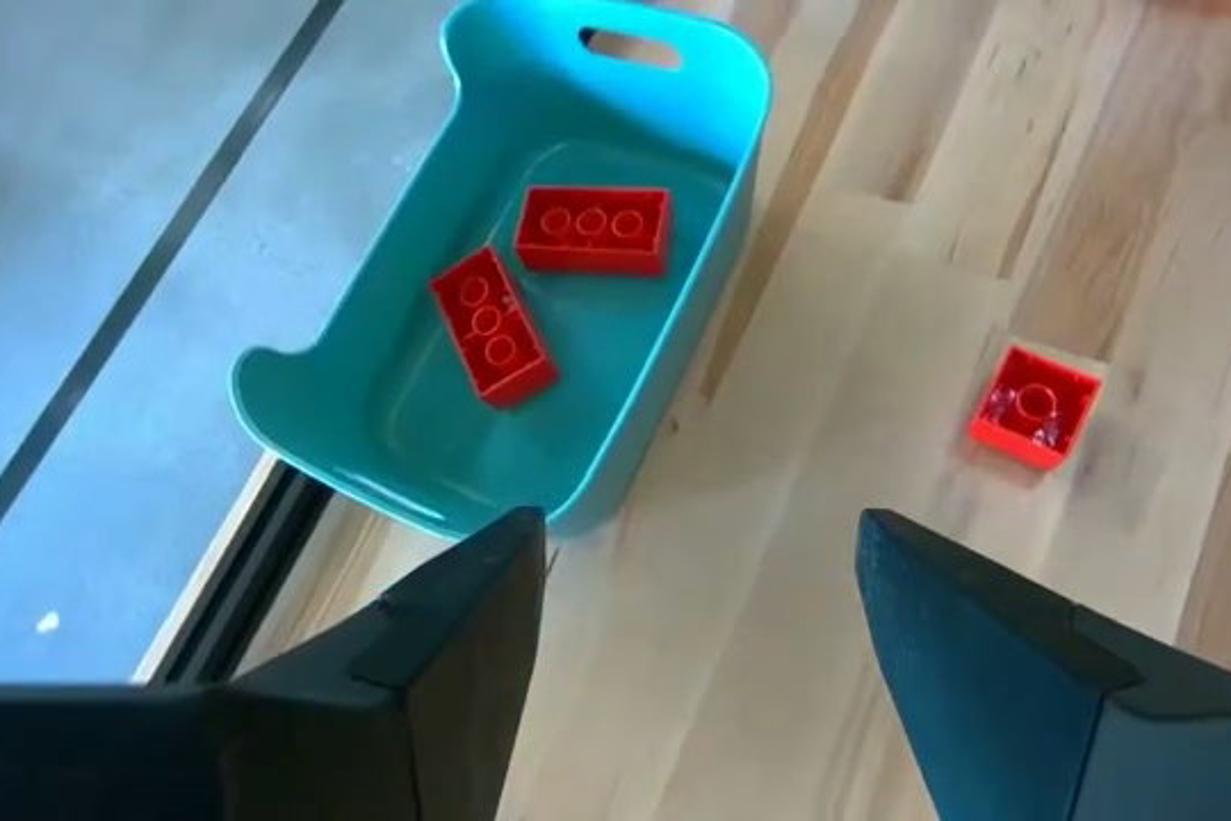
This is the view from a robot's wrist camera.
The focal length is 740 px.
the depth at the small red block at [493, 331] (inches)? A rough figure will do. 12in
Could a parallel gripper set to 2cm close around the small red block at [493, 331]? no
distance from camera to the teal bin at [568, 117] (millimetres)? 338mm
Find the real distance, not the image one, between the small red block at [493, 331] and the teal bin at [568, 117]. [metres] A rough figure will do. 0.11m
